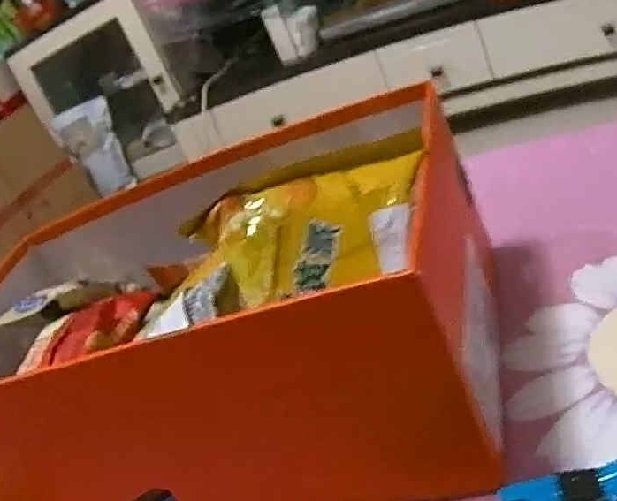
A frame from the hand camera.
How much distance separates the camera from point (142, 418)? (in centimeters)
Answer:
23.0cm
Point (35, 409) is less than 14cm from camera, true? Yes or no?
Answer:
no
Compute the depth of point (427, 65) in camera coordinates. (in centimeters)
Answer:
146.1cm
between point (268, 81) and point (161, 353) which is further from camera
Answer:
point (268, 81)
